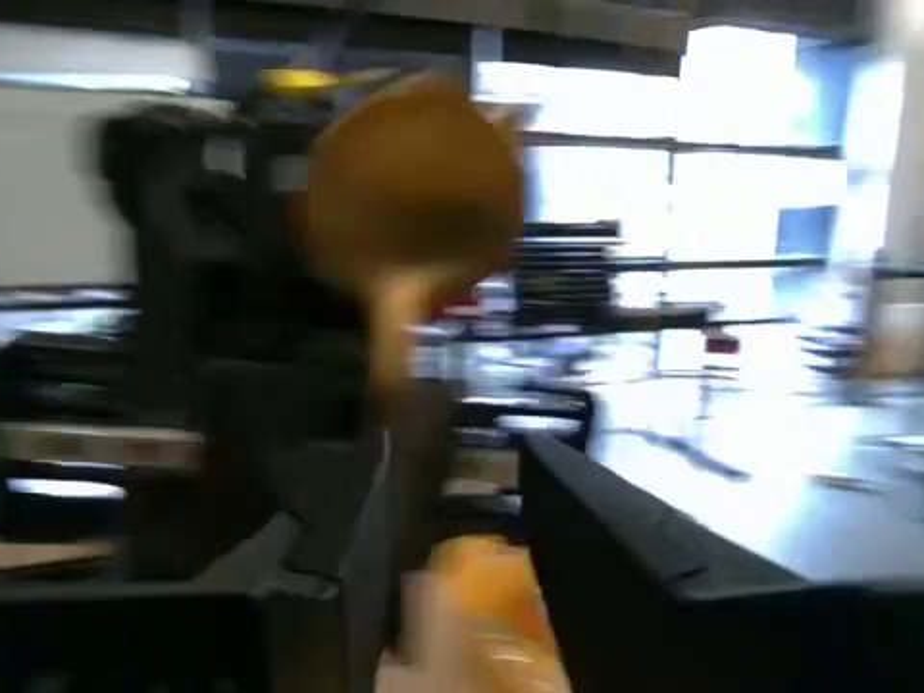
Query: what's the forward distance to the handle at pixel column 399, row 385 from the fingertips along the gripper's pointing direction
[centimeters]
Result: 5.8 centimeters along the approach axis.
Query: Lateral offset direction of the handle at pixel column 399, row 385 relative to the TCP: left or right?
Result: Left, no doubt.
